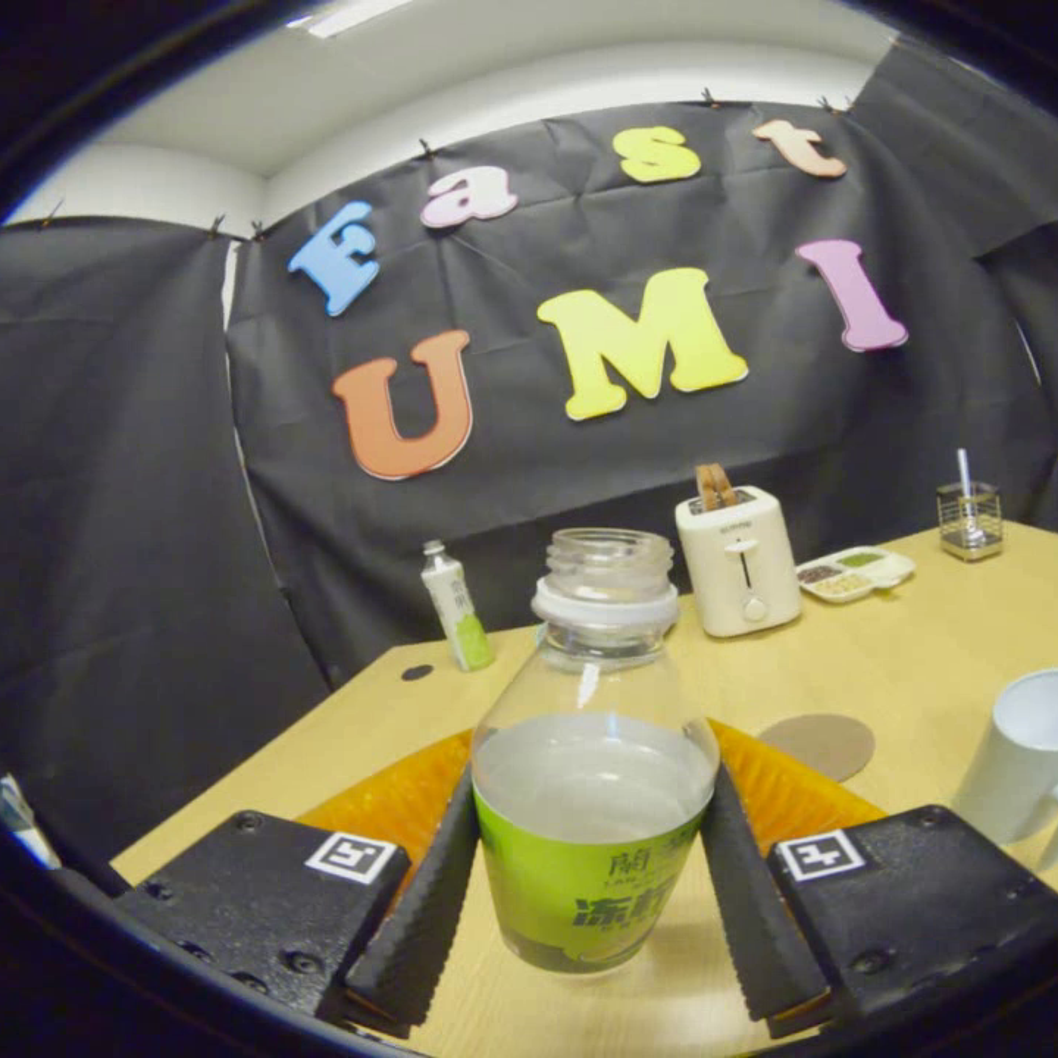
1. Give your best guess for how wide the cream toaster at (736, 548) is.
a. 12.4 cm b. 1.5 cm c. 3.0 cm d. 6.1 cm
a.
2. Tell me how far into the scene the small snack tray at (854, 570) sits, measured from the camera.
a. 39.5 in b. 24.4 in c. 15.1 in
b.
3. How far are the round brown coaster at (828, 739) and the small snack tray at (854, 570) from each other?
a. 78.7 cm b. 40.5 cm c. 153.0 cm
b.
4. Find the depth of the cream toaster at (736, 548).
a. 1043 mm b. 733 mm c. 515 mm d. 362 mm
c.
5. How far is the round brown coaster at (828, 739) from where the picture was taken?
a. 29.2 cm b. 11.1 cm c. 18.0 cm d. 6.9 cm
a.
